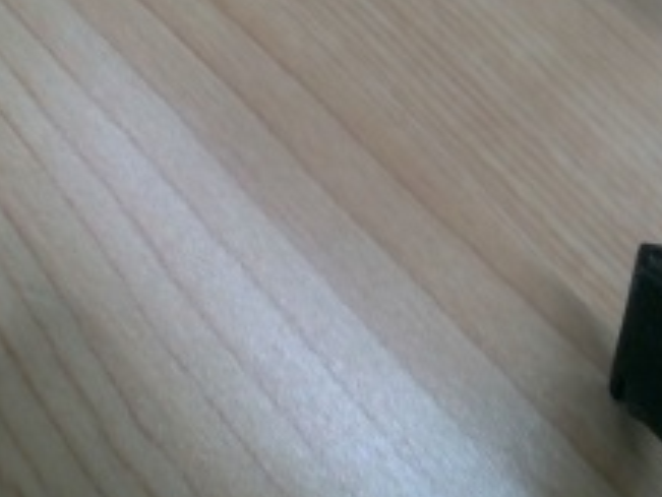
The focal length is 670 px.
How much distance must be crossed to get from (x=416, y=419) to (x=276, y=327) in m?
0.02

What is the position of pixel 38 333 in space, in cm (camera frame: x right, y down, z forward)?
(-4.4, 1.3, 9.5)

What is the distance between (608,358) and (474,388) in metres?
0.02

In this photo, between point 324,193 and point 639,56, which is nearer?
point 324,193

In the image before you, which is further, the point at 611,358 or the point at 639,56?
the point at 639,56

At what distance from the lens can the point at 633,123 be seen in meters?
0.12

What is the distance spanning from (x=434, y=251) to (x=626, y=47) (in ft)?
0.19

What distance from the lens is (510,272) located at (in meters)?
0.11

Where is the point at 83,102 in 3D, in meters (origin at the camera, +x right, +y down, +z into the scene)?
(-0.044, -0.026, 0.113)

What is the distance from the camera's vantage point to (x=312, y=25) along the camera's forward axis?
0.414 feet

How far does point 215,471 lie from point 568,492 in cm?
4.9

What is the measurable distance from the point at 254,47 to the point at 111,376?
0.215 feet

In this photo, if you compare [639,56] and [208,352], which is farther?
[639,56]

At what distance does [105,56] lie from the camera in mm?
118

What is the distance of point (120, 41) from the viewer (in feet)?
0.39

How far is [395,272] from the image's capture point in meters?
0.11

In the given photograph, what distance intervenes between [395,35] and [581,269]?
0.05 metres

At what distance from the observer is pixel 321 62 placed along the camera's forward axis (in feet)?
0.40

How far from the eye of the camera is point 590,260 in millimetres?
113

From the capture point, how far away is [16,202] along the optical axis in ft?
0.34

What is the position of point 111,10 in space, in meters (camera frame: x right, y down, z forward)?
(-0.042, -0.046, 0.122)
